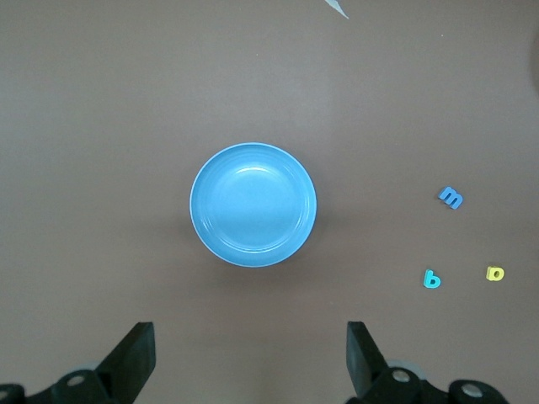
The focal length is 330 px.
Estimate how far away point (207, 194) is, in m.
0.519
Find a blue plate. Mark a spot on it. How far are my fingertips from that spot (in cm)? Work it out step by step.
Where the fingertips would meet: pixel (251, 329), depth ≈ 16.4 cm
Blue plate: pixel (253, 197), depth ≈ 52.8 cm
Forward = object depth - fingertip depth = 52.8 - 16.4 = 36.4 cm
Right of the fingertips ≈ -1.9 cm
Down from the fingertips ≈ -7.6 cm
Total distance = √(forward² + right² + down²) = √(36.4² + (-1.9)² + (-7.6)²) = 37.2 cm
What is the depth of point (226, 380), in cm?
58.4
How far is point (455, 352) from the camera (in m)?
0.582
